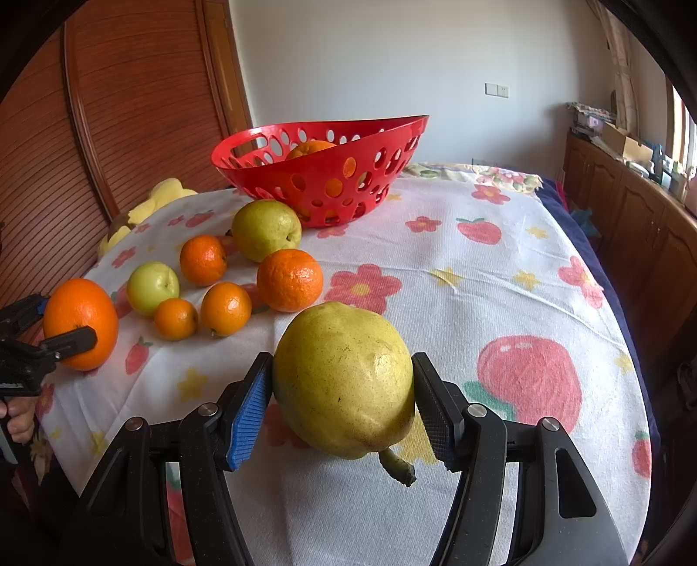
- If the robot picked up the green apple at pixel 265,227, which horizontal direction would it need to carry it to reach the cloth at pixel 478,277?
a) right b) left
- a
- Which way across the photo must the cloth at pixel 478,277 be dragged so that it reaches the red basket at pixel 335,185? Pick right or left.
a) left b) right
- a
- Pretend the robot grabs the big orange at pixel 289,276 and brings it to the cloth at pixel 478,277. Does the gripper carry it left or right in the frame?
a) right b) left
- a
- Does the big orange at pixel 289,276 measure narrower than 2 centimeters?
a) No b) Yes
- a
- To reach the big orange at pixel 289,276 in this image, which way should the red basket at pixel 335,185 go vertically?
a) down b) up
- a
